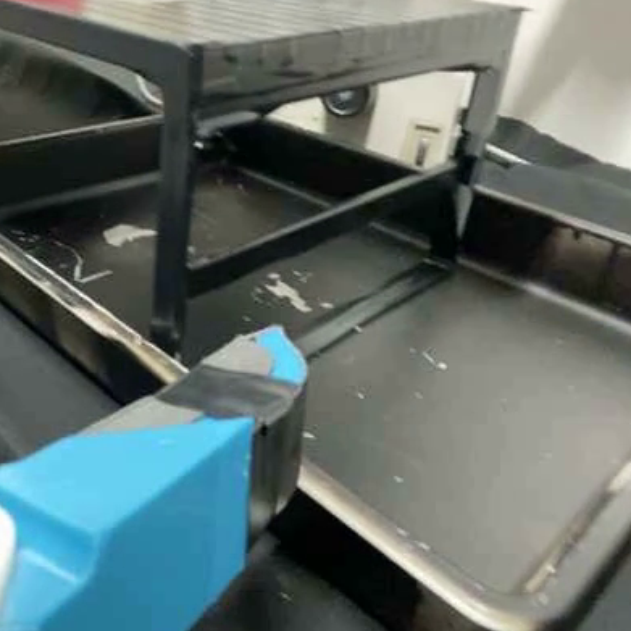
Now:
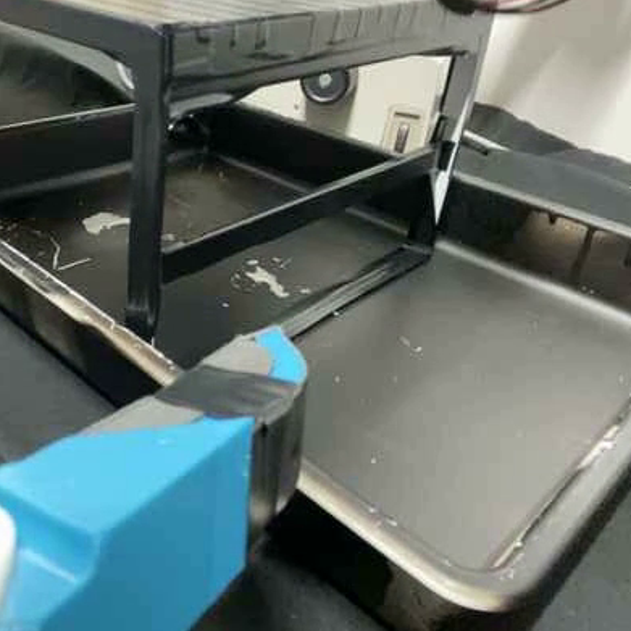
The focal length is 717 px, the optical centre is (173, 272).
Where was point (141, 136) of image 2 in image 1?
[169, 152]
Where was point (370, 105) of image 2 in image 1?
[389, 118]
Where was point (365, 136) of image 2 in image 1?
[384, 149]
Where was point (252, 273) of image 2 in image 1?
[273, 287]
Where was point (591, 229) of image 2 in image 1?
[616, 245]
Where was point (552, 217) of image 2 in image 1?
[576, 232]
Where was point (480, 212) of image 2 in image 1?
[502, 226]
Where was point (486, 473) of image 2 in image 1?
[513, 493]
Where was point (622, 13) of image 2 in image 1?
out of view
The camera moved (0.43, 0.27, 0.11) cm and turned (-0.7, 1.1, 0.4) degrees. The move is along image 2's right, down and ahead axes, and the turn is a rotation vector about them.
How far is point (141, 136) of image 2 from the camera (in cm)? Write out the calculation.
Match in image 1: (169, 152)
Lens distortion: small
Without the rotation = (169, 152) rotated by (0.7, -1.1, -0.4) degrees = (154, 143)
Shift in x = 154 - 141 = 13 px
Pixels from centre = 154 - 173 = -19 px
Depth = (focal length × move right - pixels from centre × move ahead) / shift = (717 × 0.43 - (-19) × 0.11) / 13 = (308.31 - (-2.09)) / 13 = 310.4 / 13 = 23.9 cm
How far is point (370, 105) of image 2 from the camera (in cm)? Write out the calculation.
Match in image 1: (389, 118)
Lens distortion: small
Without the rotation = (389, 118) rotated by (0.7, -1.1, -0.4) degrees = (374, 108)
Shift in x = 374 - 370 = 4 px, too small to triangulate
Depth by eye ≈ 55.4 cm
